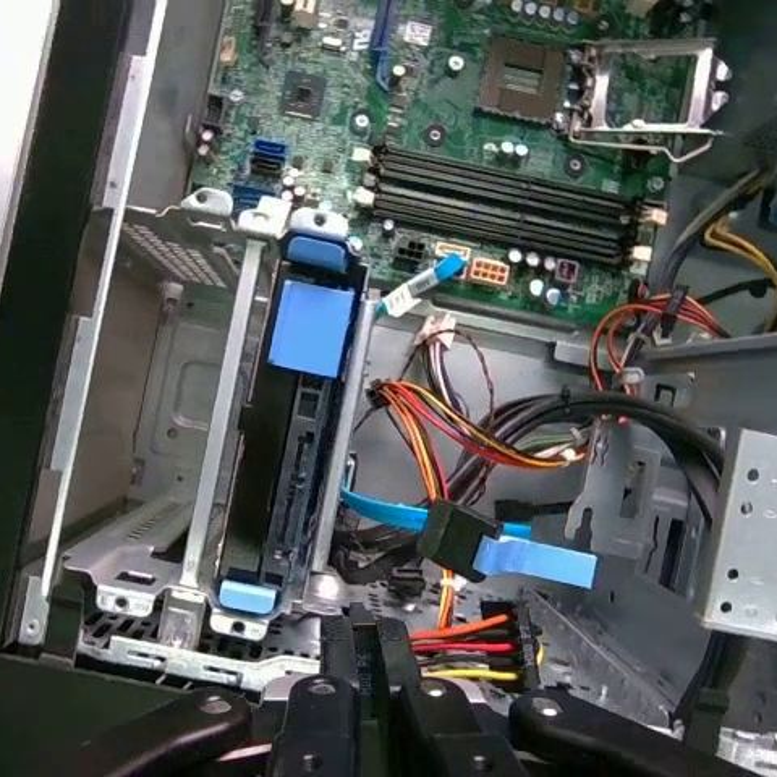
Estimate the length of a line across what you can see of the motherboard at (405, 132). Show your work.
Physical span ≈ 24.3 cm
Opposite edges: (205, 106), (671, 168)
Apparent span = √((671 - 205)² + (168 - 106)²) = 470 px
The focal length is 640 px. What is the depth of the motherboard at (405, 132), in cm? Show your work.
Distance from the camera = focal length × physical span / apparent span = 640 × 24.3 / 470 = 33.1 cm
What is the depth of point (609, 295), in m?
0.332
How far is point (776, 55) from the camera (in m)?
0.275
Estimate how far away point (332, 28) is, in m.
0.331
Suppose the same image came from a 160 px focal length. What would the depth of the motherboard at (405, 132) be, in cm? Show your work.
Distance from the camera = focal length × physical span / apparent span = 160 × 24.3 / 470 = 8.3 cm
